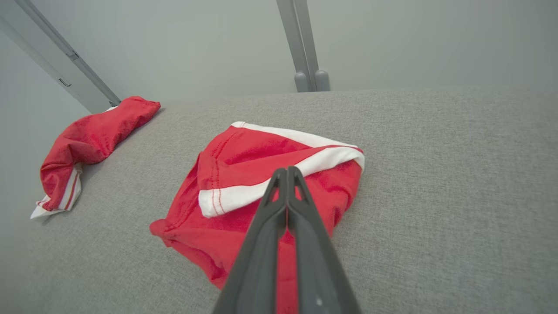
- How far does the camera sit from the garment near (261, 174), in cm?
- Estimated at 18.9 cm.
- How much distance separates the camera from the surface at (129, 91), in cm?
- Around 104.4 cm.
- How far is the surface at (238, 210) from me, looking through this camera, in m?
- About 0.180 m.
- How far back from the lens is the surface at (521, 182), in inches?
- About 6.7 in from the camera.
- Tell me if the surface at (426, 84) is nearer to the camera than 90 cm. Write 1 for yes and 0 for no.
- 1
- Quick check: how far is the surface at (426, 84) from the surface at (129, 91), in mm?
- Approximately 1232 mm.
